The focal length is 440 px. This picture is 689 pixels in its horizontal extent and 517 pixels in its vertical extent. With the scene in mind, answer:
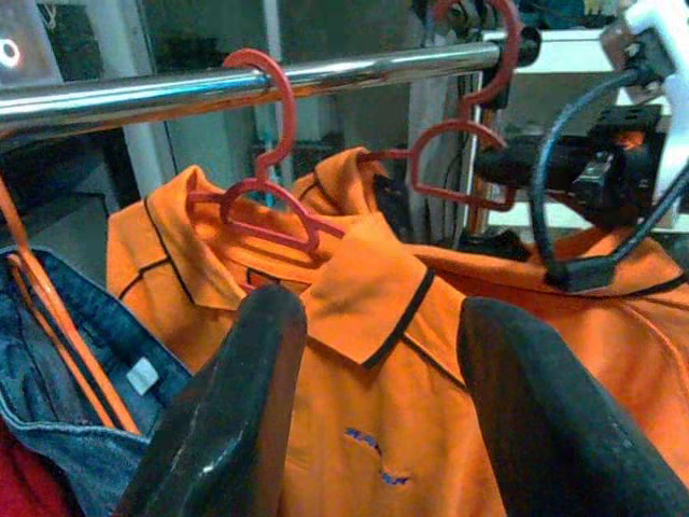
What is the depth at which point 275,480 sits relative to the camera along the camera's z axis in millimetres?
71

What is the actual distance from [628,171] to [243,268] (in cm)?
23.3

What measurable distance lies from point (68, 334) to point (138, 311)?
0.088m

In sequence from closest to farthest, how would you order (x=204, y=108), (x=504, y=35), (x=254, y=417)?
(x=254, y=417) → (x=204, y=108) → (x=504, y=35)

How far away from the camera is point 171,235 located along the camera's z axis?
0.303 metres

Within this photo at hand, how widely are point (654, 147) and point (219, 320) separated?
279 mm

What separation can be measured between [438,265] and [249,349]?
216mm

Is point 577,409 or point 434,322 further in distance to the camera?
point 434,322

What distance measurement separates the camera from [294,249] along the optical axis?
11.33 inches

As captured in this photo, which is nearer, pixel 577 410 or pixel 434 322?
pixel 577 410

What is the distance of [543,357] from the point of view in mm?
71

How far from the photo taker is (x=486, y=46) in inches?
13.23

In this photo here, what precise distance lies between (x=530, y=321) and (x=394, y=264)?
16.1cm

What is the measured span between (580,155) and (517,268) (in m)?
0.071

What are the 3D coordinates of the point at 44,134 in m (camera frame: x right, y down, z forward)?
(-0.127, -0.054, 0.185)

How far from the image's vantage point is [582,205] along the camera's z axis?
9.61 inches

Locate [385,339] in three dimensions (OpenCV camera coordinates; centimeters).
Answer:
(2.2, 4.4, 25.1)

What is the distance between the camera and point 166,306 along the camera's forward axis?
0.319 metres

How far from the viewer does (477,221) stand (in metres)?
0.409

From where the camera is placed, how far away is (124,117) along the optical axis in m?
0.199

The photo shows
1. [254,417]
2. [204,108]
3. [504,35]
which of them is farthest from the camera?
[504,35]

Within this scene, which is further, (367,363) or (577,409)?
(367,363)

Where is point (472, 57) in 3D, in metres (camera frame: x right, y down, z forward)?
(0.093, -0.152, 0.327)
